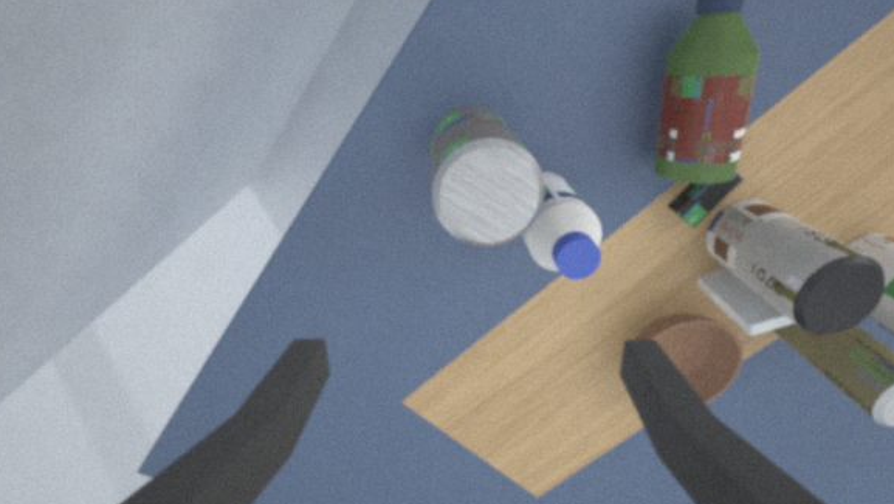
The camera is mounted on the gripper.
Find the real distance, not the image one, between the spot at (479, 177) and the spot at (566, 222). roughly 8.3 centimeters
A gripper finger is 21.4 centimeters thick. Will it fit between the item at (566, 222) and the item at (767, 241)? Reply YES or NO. NO
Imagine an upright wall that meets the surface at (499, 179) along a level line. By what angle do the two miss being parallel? roughly 90°
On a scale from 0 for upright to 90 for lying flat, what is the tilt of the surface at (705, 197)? roughly 89°
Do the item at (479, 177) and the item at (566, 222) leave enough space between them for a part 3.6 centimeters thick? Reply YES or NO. NO
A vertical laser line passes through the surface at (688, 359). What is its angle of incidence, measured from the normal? roughly 0°
